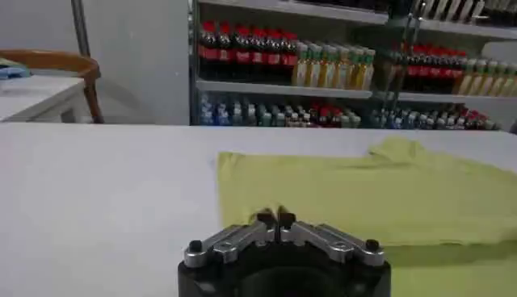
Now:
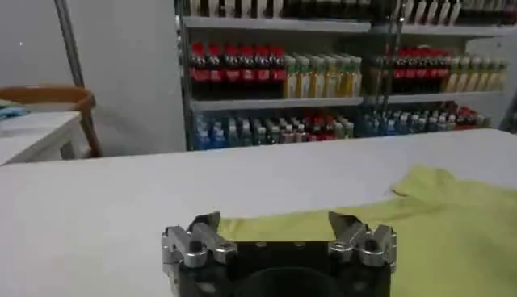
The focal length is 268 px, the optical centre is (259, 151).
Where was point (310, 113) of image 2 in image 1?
[317, 104]
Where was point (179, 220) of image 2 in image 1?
[178, 190]
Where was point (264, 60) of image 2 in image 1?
[275, 44]
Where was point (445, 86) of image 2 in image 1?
[458, 88]
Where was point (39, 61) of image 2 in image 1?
[45, 26]
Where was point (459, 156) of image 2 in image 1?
[469, 154]
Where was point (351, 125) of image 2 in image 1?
[358, 119]
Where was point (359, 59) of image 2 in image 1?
[373, 51]
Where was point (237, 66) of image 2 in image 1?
[248, 48]
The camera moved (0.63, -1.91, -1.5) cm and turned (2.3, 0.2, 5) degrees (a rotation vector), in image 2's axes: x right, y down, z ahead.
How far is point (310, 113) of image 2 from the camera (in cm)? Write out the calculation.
Same point in image 1: (317, 104)
Lens distortion: small
Without the rotation = (317, 104) rotated by (-2.3, -0.2, -5) degrees = (312, 110)
Parallax in y = 110 - 113 = -3 px, too small to triangulate
Estimated depth ~ 151.2 cm
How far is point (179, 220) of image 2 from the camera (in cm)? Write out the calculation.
Same point in image 1: (178, 190)
Lens distortion: small
Without the rotation = (178, 190) rotated by (-2.3, -0.2, -5) degrees = (181, 208)
Parallax in y = 208 - 220 = -12 px
Pixels from centre = 208 - 151 = 57 px
Depth = (focal length * move down - pixels from centre * move ahead) / parallax = (268 * (-1.91) - 57 * (-1.5)) / (-12) = (-511.88 - (-85.5)) / (-12) = -426.38 / (-12) = 35.5 cm
